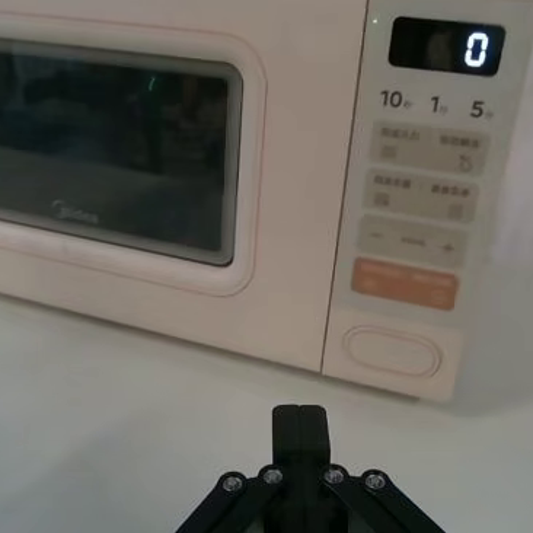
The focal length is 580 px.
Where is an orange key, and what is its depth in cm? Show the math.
Location: (405, 284)
Endpoints: (352, 273), (455, 293)
Size in pixels = sqrt((455 - 352)^2 + (293 - 273)^2) = 105 px
Real size ≈ 5.8 cm
Distance from the camera = focal length * real size / size in pixels = 580 * 5.8 / 105 = 32.0 cm
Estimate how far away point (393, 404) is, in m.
0.362
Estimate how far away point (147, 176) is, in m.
0.358
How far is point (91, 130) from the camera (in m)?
0.356
